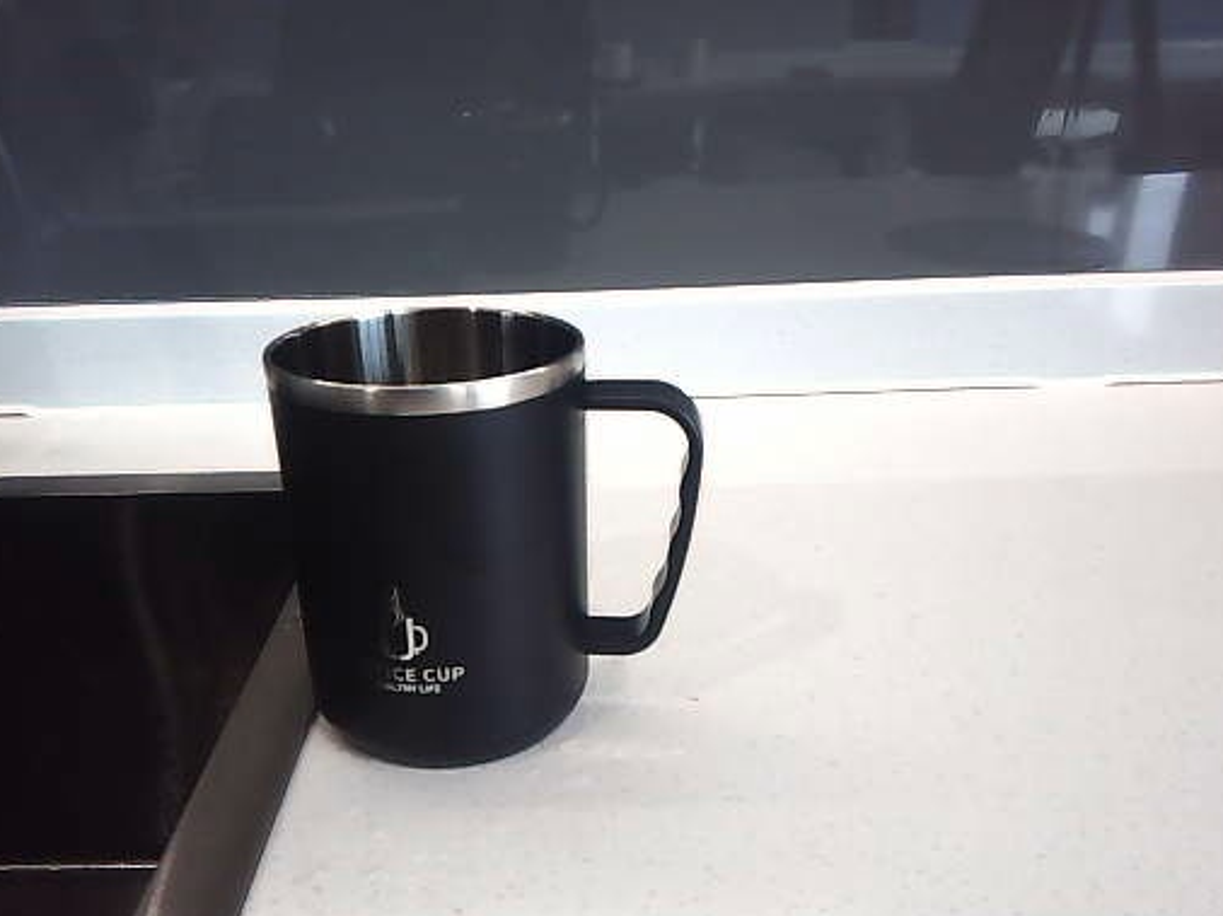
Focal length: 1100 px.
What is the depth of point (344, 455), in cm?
24.4
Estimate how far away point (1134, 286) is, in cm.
57.2
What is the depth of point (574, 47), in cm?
54.5
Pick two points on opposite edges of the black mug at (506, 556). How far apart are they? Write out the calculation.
Actual span ≈ 12.1 cm
Opposite edges: (469, 308), (535, 743)
Span in the image = √((535 − 469)² + (743 − 308)²) = 440 px
